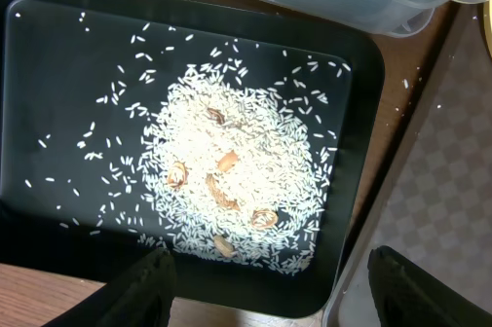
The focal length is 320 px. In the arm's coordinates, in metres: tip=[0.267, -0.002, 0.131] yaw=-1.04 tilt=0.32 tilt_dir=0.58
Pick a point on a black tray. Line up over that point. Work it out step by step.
Black tray: pixel (4, 236)
Spot straight below the gripper: (270, 173)
Offset right in the image ≈ -0.203 m
Offset up in the image ≈ -0.051 m
Image right, in the arm's axes = (cos(yaw), sin(yaw)) = (cos(-1.04), sin(-1.04)) = (0.506, -0.862)
Image up, in the arm's axes = (-sin(yaw), cos(yaw)) = (0.862, 0.506)
Move = offset right · image right + offset up · image up = -0.203 · (0.506, -0.862) + (-0.051) · (0.862, 0.506) = (-0.147, 0.149) m
New position = tip + move = (0.267, -0.002) + (-0.147, 0.149) = (0.120, 0.147) m
Length of the move = √((-0.147)² + 0.149²) = 0.209 m
Lined up before the move (within 0.02 m)? 0.209 ≥ 0.02, so no
